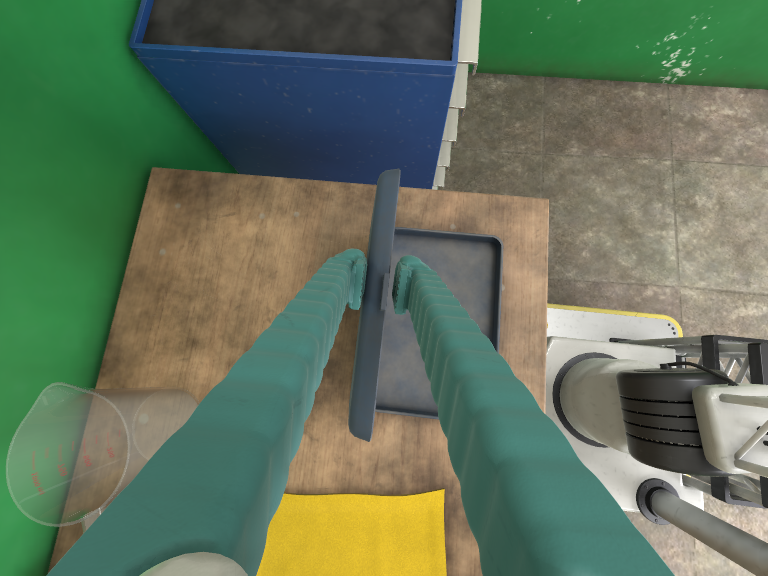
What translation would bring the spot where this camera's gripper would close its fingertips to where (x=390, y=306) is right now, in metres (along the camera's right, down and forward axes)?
(0.013, 0.033, 0.176)

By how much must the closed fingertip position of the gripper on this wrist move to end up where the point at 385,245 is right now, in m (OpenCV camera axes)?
(0.005, -0.031, 0.000)

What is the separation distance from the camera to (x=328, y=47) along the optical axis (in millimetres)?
476

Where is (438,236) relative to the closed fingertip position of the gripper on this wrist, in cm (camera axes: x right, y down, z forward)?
(8.2, -6.7, 18.6)

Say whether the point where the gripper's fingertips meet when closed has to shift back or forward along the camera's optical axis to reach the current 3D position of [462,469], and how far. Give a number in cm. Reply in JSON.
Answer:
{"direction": "back", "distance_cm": 19.8}

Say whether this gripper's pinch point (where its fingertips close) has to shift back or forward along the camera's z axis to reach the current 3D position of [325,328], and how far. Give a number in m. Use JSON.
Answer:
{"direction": "back", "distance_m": 0.154}

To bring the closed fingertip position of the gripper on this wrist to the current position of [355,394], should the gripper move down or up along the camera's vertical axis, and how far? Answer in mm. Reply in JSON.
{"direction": "down", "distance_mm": 95}

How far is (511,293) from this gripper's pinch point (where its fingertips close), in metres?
0.26

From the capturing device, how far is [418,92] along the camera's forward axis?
0.50 metres

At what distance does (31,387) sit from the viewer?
0.40 m

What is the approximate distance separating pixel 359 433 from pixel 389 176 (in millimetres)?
227

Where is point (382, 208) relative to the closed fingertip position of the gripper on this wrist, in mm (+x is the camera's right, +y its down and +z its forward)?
(2, -66, 8)

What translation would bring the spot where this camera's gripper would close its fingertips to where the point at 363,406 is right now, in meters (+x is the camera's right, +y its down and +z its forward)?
(-0.013, 0.103, -0.025)

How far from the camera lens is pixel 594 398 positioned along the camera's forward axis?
684mm

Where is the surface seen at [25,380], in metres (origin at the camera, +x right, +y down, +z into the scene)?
(-0.413, 0.106, 0.392)

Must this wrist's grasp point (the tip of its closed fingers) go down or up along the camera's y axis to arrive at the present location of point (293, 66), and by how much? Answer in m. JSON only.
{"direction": "up", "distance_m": 0.305}

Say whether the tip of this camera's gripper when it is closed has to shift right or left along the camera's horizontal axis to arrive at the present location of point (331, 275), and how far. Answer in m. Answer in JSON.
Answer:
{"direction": "left", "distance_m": 0.032}

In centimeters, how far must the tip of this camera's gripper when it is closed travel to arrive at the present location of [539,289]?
28.4

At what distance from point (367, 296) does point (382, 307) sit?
0.02 meters

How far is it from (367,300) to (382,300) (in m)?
0.02
